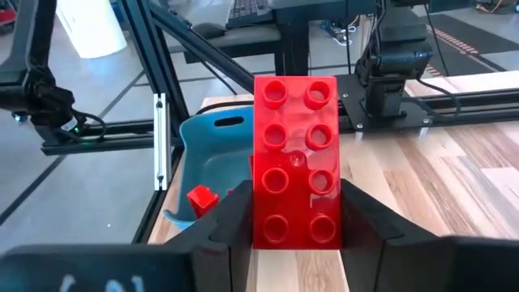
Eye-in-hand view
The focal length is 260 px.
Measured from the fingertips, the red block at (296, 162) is 0.02 m away.
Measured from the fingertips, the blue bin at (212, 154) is 0.34 m away.
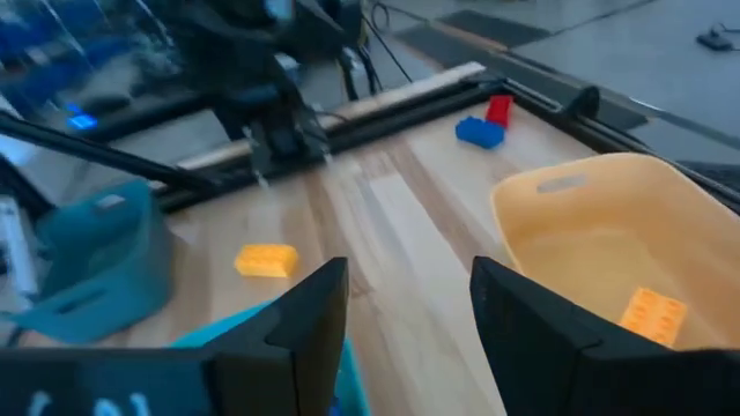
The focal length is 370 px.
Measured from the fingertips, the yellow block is 0.25 m away.
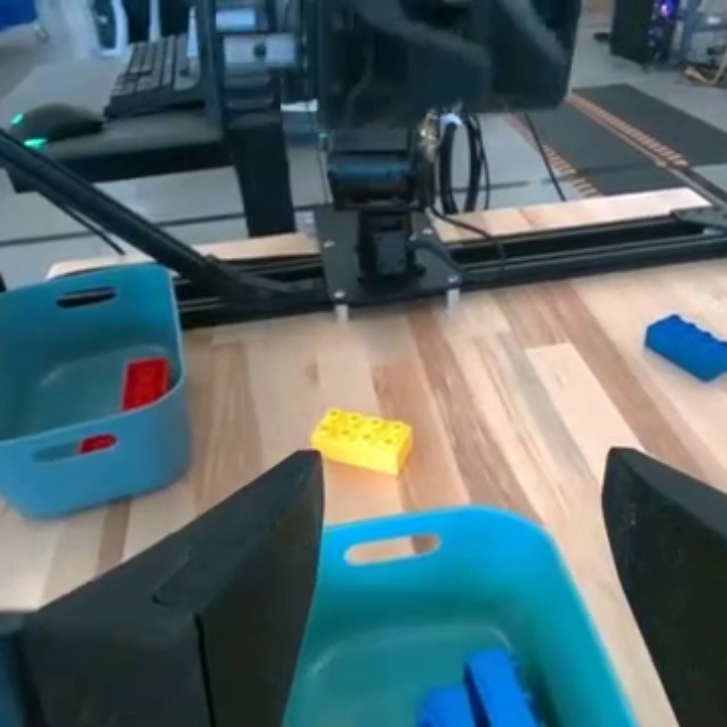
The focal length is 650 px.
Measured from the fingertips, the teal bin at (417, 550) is 0.24 m away.
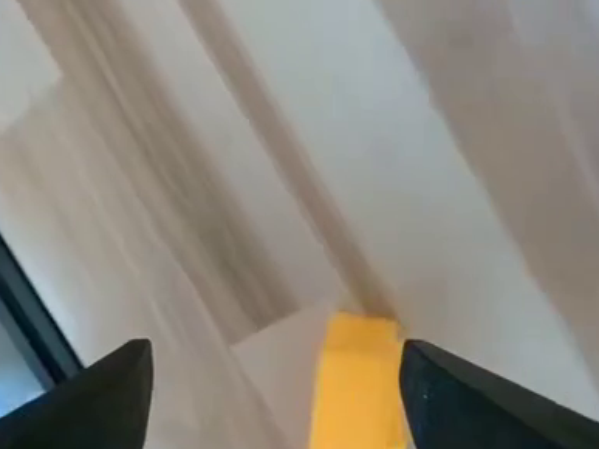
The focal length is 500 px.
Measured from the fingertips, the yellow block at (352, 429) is 0.03 m away.
